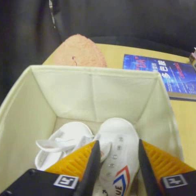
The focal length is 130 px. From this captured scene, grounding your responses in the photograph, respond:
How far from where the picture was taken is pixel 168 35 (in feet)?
1.699

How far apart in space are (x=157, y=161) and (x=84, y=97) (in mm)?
154

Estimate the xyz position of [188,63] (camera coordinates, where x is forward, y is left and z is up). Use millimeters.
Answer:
(452, -374, 170)

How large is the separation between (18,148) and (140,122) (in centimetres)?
21.6

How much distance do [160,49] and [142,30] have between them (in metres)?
0.152

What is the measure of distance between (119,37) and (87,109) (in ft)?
1.712

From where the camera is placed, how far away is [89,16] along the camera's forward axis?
1.702ft

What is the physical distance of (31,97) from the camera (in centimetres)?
19.6

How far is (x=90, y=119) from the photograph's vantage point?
10.63 inches

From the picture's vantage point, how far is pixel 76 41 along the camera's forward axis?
0.331 meters

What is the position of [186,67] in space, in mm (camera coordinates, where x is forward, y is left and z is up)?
(379, -303, 120)

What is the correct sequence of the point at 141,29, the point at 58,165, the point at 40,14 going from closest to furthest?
the point at 58,165, the point at 40,14, the point at 141,29

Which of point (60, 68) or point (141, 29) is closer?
point (60, 68)

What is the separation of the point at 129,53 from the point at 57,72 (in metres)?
0.394

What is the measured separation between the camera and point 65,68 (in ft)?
0.564

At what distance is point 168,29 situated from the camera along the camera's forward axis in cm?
49.2

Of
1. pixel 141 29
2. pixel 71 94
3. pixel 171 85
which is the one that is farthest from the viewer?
pixel 141 29

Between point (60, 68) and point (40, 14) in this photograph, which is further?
point (40, 14)

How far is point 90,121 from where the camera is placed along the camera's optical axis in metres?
0.278

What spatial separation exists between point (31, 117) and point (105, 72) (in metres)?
0.143

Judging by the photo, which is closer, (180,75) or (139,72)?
(139,72)

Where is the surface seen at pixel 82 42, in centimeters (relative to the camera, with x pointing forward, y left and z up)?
(33.2, 4.8, 16.7)

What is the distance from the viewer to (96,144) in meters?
0.142
